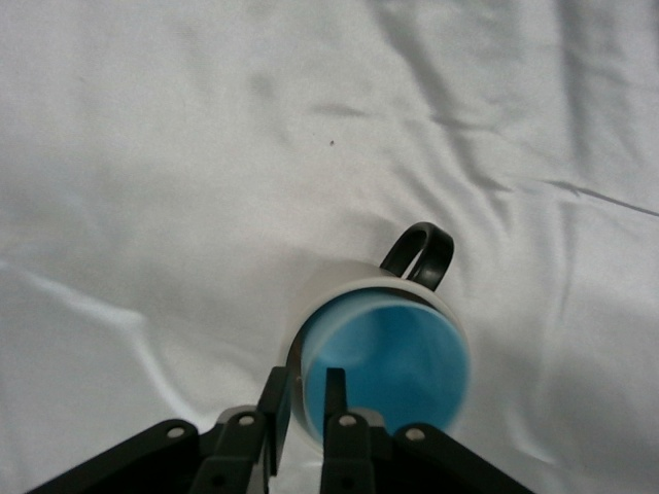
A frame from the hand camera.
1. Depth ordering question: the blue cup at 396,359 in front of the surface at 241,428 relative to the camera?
no
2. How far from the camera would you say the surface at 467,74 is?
26.0 cm
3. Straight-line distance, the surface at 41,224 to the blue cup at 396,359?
23.2 cm
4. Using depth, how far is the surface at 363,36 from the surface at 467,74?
7.2 cm
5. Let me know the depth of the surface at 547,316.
28.5 cm
